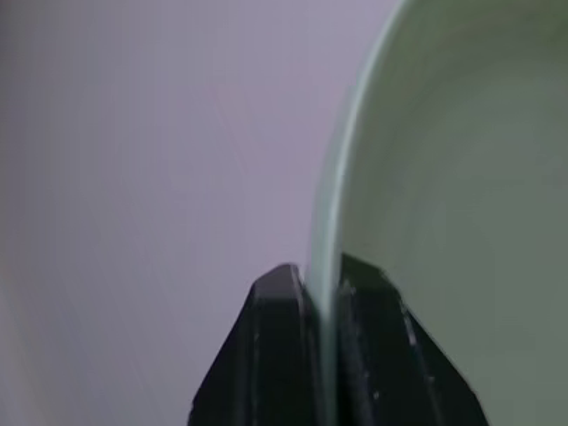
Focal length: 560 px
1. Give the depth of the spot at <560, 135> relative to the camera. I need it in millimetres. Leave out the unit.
148
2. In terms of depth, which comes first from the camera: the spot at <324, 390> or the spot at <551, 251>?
spot at <324, 390>
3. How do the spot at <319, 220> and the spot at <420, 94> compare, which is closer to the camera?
spot at <319, 220>
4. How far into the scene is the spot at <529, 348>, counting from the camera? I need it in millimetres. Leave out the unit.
131
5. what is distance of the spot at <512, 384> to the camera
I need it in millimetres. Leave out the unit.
127
